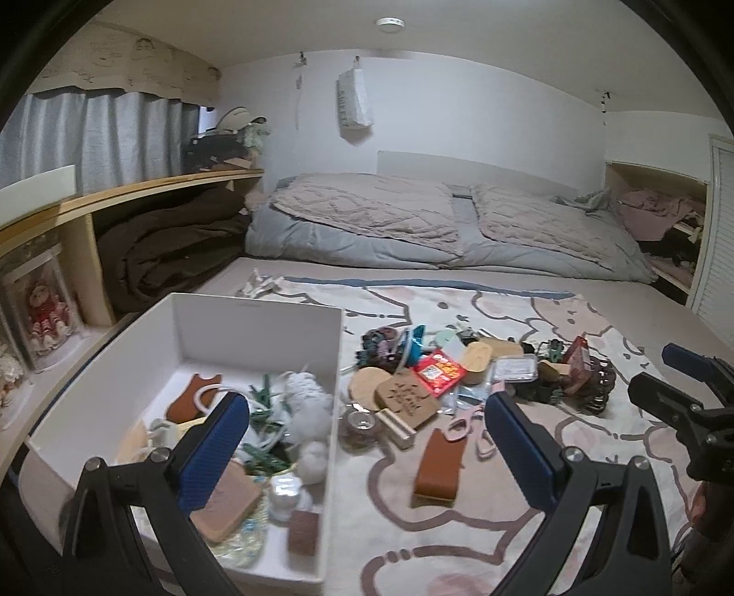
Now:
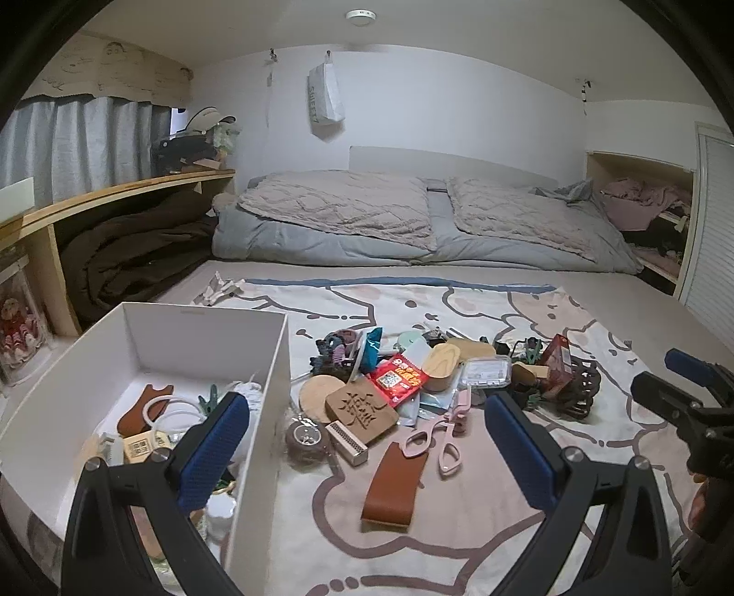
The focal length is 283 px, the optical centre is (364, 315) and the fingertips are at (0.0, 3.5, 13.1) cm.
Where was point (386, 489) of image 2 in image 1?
[432, 469]
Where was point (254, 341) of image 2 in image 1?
[308, 334]
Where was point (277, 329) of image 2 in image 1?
[334, 322]
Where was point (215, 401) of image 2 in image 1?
[267, 390]
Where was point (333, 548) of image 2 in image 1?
[387, 522]
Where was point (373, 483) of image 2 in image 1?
[421, 464]
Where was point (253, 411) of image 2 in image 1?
[310, 398]
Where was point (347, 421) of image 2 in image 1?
[396, 408]
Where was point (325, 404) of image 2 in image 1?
[375, 393]
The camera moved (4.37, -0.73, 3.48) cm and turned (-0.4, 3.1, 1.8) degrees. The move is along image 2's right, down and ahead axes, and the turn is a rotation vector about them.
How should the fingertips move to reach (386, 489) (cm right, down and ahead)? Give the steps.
Match in image 1: (432, 469)
Lens distortion: too large to triangulate
Estimated depth ~ 23.0 cm
Right of the camera ~ 2.0 cm
Down from the camera ~ 16.5 cm
Offset = (right, down, depth) - fingertips = (2.0, 16.5, 23.0) - (0.0, 3.5, 13.1) = (2.0, 13.0, 9.9) cm
Between the fingers? no
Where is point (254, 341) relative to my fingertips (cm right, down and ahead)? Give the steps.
Match in image 1: (308, 334)
Lens distortion: too large to triangulate
Estimated depth ~ 33.0 cm
Right of the camera ~ -13.5 cm
Down from the camera ~ 3.3 cm
Offset = (right, down, depth) - fingertips = (-13.5, 3.3, 33.0) - (0.0, 3.5, 13.1) = (-13.5, -0.2, 19.9) cm
Between the fingers? no
